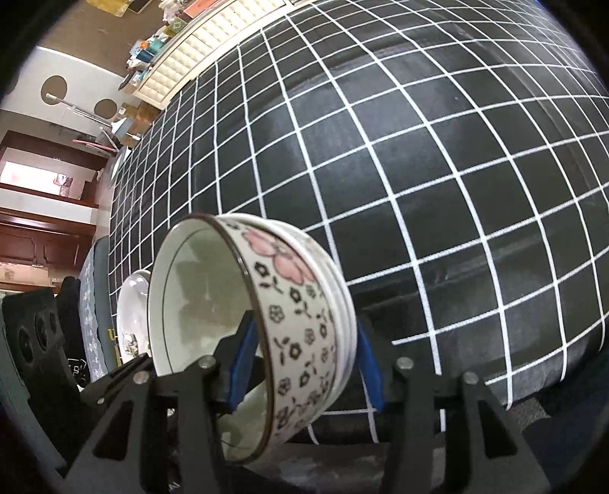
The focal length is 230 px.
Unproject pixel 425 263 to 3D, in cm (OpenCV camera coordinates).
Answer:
(7.7, 0.3, 13.5)

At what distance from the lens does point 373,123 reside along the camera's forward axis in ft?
0.519

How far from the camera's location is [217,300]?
0.119 metres

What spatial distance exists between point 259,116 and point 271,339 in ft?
0.777

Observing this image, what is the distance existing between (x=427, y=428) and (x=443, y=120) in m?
0.190

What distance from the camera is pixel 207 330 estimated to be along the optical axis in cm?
12.0

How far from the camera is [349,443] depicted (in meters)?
0.138

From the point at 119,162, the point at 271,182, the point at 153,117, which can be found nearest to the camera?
the point at 271,182

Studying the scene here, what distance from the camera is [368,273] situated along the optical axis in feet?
0.497

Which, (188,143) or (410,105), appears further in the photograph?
(188,143)

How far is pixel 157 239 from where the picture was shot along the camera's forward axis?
28.3 centimetres

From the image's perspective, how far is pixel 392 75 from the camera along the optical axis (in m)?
0.152

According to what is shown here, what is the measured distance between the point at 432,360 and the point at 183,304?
0.155 metres

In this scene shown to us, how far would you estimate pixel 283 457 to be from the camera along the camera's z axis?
6.36 inches

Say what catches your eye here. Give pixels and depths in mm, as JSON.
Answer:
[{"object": "checked cloth", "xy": [418, 151], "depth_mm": 141}, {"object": "bowls", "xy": [131, 315], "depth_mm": 240}]

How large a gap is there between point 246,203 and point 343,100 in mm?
132

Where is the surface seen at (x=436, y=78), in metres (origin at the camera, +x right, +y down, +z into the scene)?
(0.115, -0.158, 0.133)

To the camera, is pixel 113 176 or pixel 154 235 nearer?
pixel 154 235
